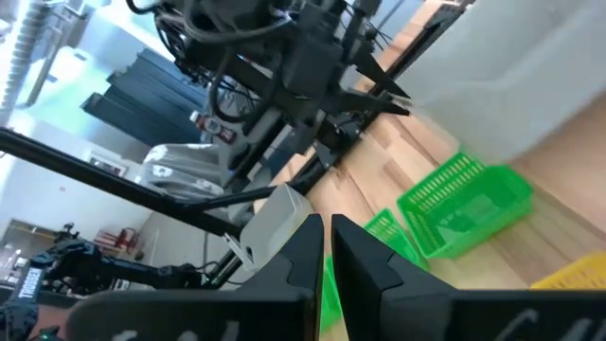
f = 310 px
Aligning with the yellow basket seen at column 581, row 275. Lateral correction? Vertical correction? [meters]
Correction is 0.26 metres to the right and 0.14 metres down.
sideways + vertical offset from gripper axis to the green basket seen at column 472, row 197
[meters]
The in-plane displacement from the gripper axis to the green basket seen at column 472, row 197 amounts to 0.25 metres to the right and 0.14 metres down.
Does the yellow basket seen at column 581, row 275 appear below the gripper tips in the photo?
Yes.
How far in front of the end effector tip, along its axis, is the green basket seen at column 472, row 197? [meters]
0.32 metres along the approach axis.
